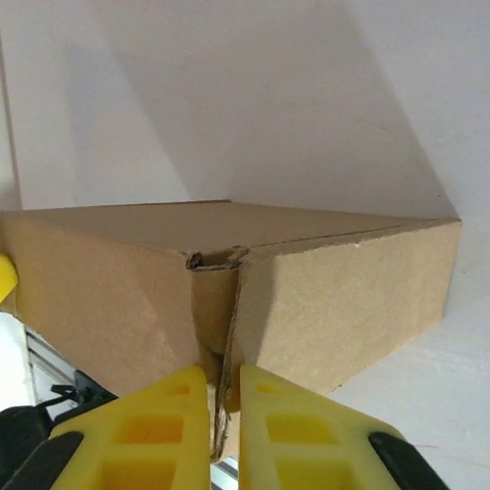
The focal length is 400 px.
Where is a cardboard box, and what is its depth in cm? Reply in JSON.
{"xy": [145, 291], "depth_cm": 10.3}
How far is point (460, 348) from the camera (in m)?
0.188
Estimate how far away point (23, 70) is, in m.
0.535
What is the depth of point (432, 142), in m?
0.184
